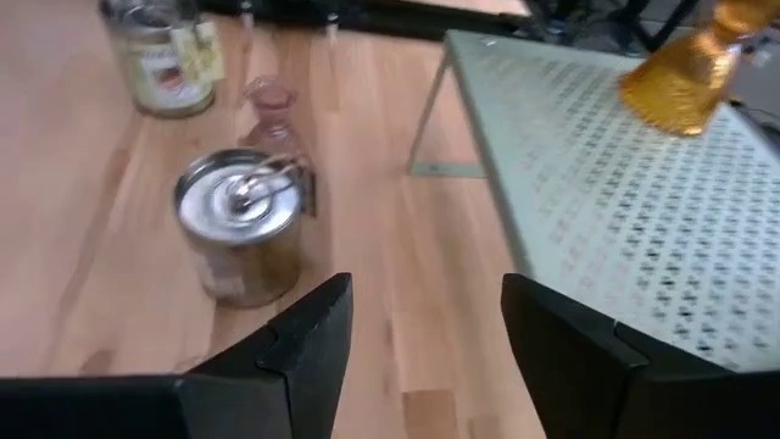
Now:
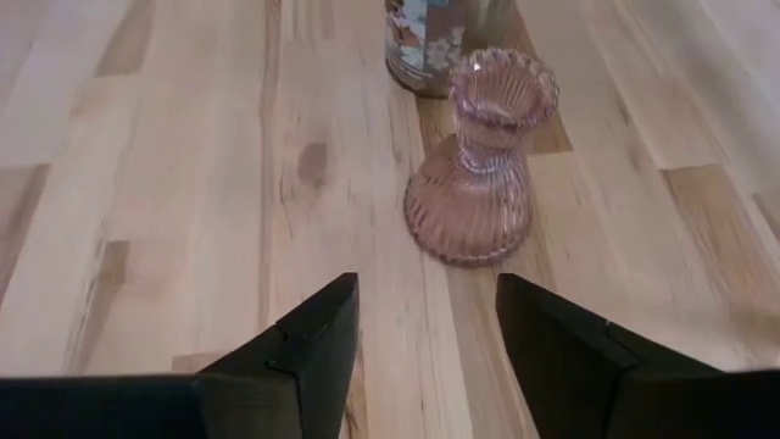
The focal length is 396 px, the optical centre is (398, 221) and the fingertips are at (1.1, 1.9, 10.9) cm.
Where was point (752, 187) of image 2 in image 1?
[470, 411]
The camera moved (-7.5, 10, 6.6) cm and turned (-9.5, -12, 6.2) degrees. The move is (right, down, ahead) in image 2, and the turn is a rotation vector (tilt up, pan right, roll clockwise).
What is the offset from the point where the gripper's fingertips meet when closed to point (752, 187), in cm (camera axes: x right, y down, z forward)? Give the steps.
Same point in image 1: (470, 411)
Lens distortion: small
Without the rotation = (470, 411) rotated by (9.5, 12, -6.2) degrees = (570, 332)
Disparity in x = 570 − 752 = -182 px
Pixels from centre = 570 − 398 = 172 px
Depth = (focal length × move right − pixels from centre × move ahead) ÷ disparity = (396 × (-7.5) − 172 × 6.6) ÷ (-182) = (-2970 − 1135.2) ÷ (-182) = -4105.2 ÷ (-182) = 22.6 cm
Right of the camera ≈ 20.5 cm
Down from the camera ≈ -2.0 cm
From the fingertips = (right, down, depth) − fingertips = (20.5, -2.0, 22.6) − (1.1, 1.9, 10.9) = (19.4, -3.9, 11.7) cm
Between the fingers? no
